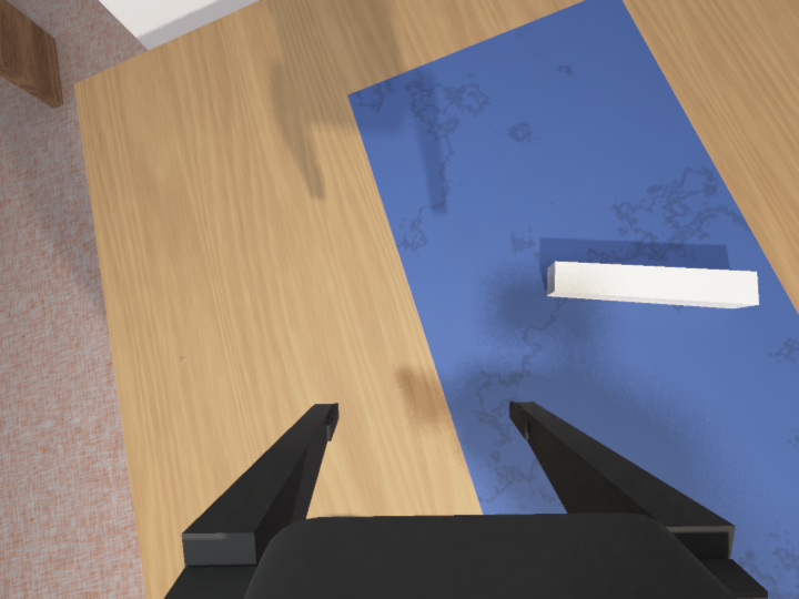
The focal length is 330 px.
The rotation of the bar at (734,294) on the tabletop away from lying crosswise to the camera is 6 deg.
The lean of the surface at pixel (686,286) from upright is 90 deg.
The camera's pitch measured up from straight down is 12 deg.
